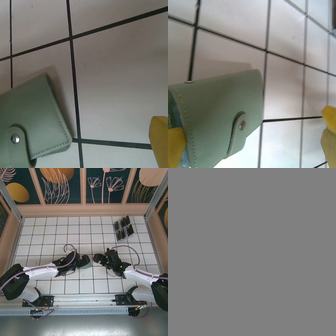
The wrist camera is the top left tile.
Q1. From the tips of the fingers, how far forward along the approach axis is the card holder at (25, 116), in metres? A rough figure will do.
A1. 0.08 m

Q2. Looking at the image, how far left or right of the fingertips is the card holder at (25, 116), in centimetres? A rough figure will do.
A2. Left 4 cm

